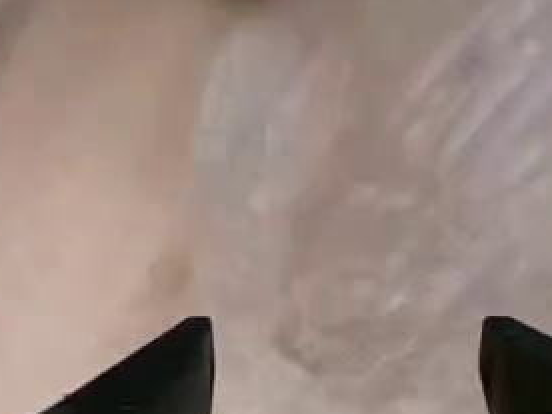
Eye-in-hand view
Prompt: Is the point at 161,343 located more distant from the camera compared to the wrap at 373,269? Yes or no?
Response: no

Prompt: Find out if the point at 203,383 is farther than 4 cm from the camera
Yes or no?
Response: yes

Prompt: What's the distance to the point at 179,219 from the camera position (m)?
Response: 0.190 m

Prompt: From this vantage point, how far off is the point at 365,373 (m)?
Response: 0.174 m

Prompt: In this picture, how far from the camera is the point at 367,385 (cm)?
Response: 17.4 cm

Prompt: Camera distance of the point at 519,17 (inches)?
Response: 6.7 in

